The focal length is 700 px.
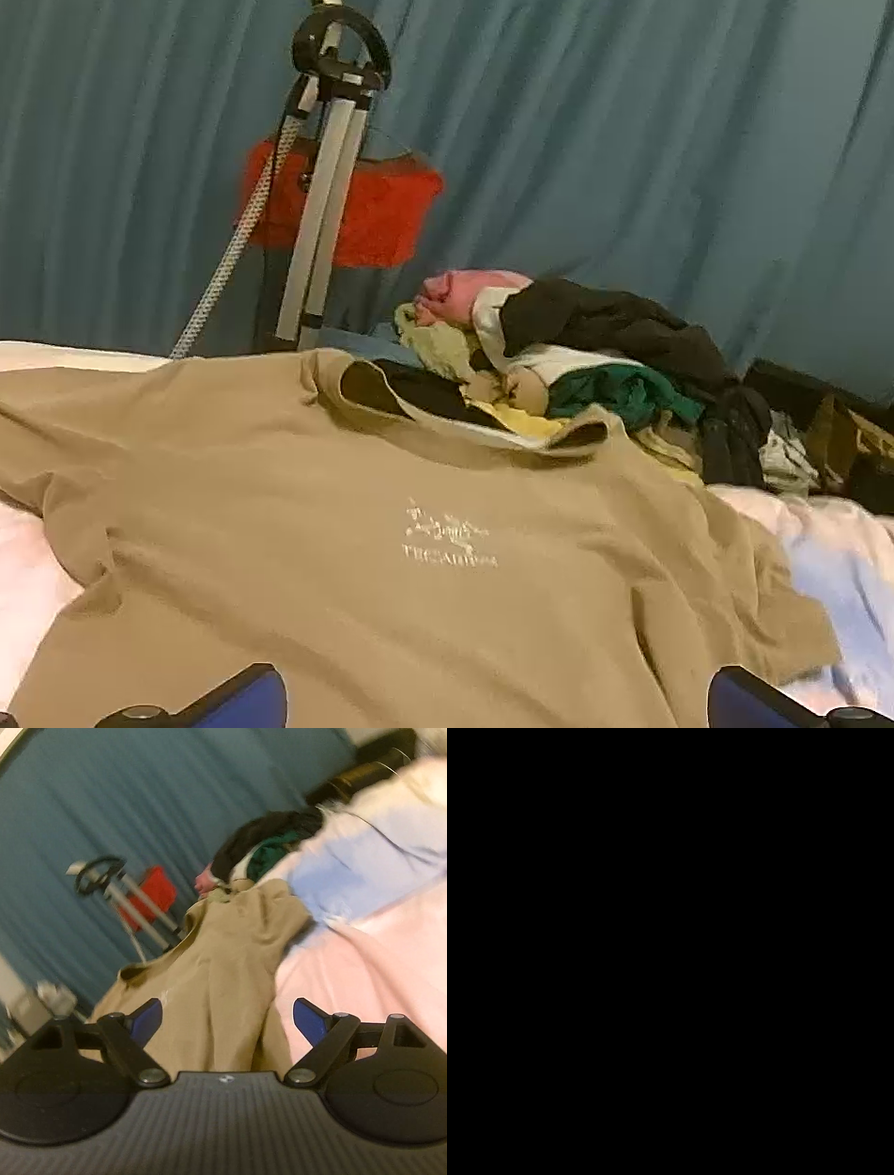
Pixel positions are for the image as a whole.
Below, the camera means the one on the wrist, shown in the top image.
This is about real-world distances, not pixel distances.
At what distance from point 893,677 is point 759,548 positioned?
0.508 ft

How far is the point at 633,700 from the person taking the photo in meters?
0.323

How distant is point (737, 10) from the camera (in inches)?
56.25

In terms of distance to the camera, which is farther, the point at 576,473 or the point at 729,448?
the point at 729,448

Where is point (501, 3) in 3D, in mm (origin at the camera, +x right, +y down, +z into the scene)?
(106, -814, 1414)

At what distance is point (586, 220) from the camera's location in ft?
5.213

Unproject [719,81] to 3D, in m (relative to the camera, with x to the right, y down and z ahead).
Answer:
(0.622, -0.701, 1.487)

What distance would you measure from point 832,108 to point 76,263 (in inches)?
72.98

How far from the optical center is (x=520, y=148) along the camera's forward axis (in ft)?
5.044

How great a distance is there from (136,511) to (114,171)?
135.9 cm

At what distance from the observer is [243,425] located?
1.592 feet

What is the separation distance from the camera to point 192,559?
13.73 inches

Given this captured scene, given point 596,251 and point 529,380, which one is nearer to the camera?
point 529,380

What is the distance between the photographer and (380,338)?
1431mm

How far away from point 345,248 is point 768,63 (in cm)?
109.3

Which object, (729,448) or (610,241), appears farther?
(610,241)

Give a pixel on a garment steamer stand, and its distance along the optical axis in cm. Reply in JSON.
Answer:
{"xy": [333, 161], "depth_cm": 102.7}

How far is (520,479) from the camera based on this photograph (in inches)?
19.31

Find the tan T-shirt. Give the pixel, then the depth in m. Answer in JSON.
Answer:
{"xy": [397, 602], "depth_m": 0.352}
